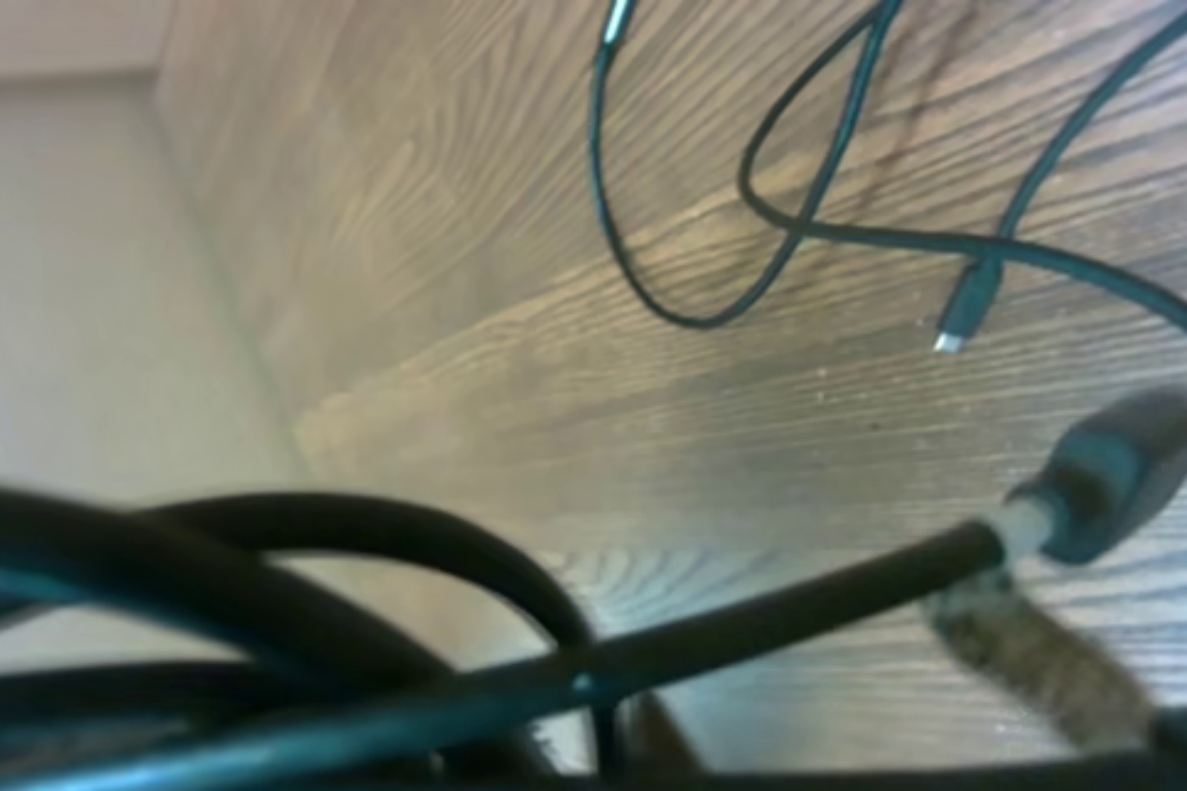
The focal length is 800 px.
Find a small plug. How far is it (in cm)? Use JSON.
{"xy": [976, 291], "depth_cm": 26.8}
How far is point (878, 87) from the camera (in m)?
0.269
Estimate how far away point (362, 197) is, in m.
0.573
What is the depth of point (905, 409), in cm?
30.5
